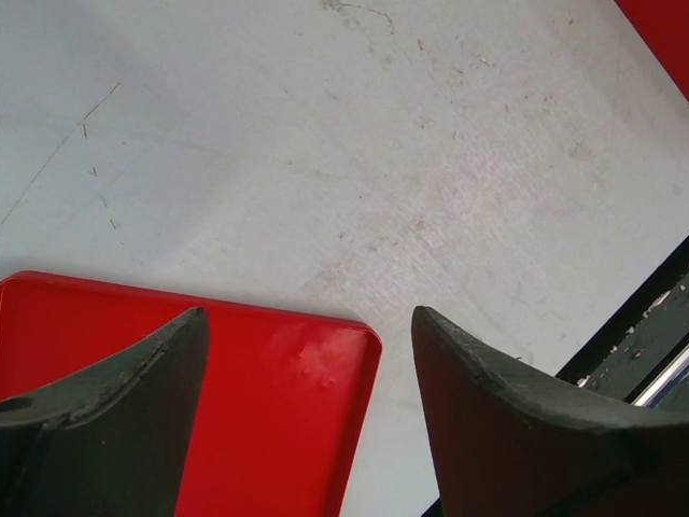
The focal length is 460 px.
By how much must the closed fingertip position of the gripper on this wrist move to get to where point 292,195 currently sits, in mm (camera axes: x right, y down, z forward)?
(-17, -52, 98)

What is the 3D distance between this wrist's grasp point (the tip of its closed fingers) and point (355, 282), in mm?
119

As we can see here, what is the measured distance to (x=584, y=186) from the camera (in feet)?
0.972

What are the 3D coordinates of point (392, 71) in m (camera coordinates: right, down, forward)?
(0.025, -0.100, 0.249)

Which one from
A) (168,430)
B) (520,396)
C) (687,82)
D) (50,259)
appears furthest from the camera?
(687,82)

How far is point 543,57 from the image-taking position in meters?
0.271

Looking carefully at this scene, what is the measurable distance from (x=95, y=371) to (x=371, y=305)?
0.638 feet

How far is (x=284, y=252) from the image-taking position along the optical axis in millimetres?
252

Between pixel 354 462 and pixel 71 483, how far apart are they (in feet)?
0.827

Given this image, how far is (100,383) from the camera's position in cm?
8.2

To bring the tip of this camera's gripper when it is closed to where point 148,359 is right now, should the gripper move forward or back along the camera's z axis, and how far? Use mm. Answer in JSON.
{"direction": "back", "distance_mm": 53}

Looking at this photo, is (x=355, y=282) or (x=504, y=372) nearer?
(x=504, y=372)

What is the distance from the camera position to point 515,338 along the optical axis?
0.305m

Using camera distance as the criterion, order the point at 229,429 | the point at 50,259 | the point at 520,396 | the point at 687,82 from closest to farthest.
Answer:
1. the point at 520,396
2. the point at 50,259
3. the point at 229,429
4. the point at 687,82

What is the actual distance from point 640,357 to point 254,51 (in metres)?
0.323

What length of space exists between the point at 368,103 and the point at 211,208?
0.100m

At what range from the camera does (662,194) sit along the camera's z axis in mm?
314

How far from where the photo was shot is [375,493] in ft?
0.985

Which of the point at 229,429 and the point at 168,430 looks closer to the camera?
the point at 168,430

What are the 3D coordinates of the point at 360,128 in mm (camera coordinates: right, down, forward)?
(8, -70, 250)

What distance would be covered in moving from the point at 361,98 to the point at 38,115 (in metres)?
0.158

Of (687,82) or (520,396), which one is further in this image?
(687,82)

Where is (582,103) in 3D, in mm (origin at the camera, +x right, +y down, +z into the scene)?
(142, -92, 284)

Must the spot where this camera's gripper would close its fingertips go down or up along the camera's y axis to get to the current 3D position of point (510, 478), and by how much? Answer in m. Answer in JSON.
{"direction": "down", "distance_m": 0.018}

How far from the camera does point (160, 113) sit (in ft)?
0.726

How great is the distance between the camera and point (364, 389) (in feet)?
0.914
